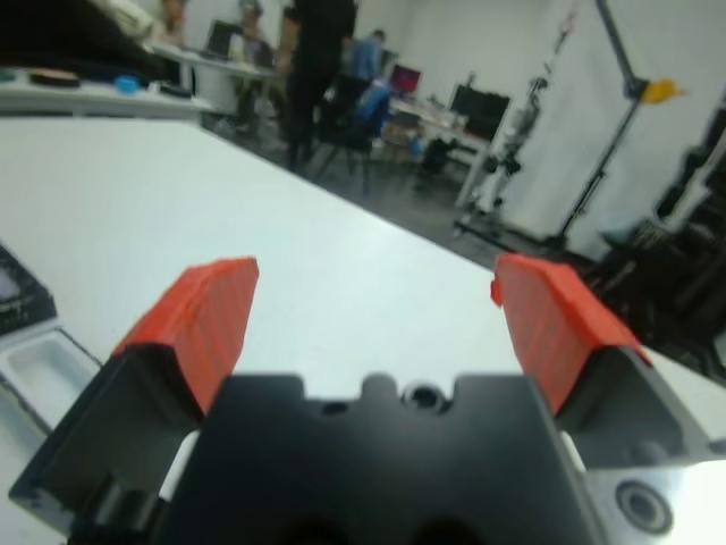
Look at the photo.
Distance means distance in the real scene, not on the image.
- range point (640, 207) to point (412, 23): 232 centimetres.
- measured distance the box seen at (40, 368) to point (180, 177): 39 centimetres.
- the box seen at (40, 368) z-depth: 23 centimetres.
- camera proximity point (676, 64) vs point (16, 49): Point (16, 49).
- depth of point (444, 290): 48 centimetres.
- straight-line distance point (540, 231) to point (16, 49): 267 centimetres.
